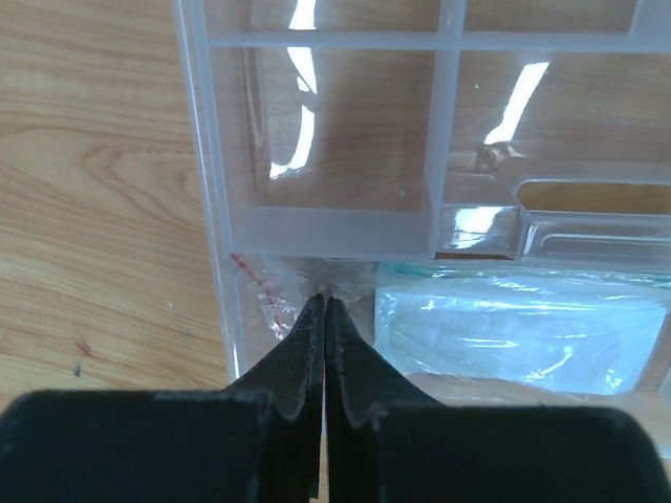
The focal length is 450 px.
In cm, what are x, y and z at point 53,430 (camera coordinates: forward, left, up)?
(3.2, 2.0, -1.3)

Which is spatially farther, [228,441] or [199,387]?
[199,387]

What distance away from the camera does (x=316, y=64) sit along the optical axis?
0.390ft

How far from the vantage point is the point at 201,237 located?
14.7 cm

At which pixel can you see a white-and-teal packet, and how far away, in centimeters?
[518,330], 14.6 centimeters

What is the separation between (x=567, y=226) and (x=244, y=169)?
0.311ft

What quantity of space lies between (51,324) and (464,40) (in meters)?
0.173

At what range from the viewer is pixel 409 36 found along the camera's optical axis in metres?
0.114

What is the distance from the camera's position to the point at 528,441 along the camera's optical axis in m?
0.032

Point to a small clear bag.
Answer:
[280,293]

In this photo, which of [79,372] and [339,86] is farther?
[79,372]

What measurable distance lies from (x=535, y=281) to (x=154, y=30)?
0.421 ft

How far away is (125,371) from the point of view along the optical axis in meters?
0.180

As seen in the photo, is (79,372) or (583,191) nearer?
(583,191)

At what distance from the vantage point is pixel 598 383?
6.03 inches

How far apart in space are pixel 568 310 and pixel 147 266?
0.454 feet

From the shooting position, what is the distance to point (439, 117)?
12.3 cm

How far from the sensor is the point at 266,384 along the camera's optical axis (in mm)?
80

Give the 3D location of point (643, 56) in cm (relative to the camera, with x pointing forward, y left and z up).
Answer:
(11.2, -7.6, 4.8)
